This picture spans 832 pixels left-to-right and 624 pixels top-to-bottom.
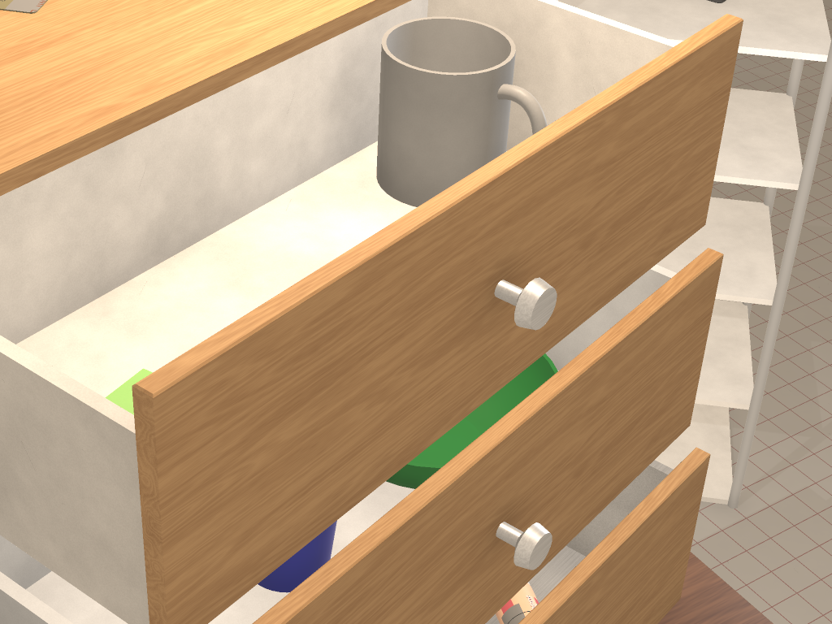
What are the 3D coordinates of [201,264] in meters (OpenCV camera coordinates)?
(-0.132, -0.029, 0.938)

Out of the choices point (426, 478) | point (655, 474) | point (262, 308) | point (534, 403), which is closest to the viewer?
point (262, 308)

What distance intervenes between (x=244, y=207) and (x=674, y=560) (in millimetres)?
418

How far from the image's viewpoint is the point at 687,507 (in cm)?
109.9

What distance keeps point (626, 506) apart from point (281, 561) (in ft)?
1.583

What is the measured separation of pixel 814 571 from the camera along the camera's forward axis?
8.026ft

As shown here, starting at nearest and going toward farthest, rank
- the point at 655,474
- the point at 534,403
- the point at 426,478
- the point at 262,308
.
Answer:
the point at 262,308
the point at 534,403
the point at 426,478
the point at 655,474

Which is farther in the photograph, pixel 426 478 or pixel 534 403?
pixel 426 478

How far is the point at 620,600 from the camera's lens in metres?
1.058

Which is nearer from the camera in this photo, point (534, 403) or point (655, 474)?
point (534, 403)

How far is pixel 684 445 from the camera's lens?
267.4 centimetres

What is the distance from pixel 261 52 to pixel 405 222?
0.167m

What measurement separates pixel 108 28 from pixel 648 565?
0.532m

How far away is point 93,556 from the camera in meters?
0.690

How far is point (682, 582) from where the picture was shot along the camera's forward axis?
3.824 ft

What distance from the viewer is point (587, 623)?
101.9 cm

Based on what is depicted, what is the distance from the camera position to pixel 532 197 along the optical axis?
0.791 meters

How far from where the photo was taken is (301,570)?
927mm

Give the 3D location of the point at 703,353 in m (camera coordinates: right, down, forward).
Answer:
(0.199, 0.028, 1.054)

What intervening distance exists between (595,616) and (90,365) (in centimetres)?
39.4

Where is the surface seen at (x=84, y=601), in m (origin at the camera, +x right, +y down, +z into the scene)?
(-0.201, 0.176, 0.923)

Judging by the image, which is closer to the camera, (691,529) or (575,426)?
(575,426)

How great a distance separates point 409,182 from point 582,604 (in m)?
0.299
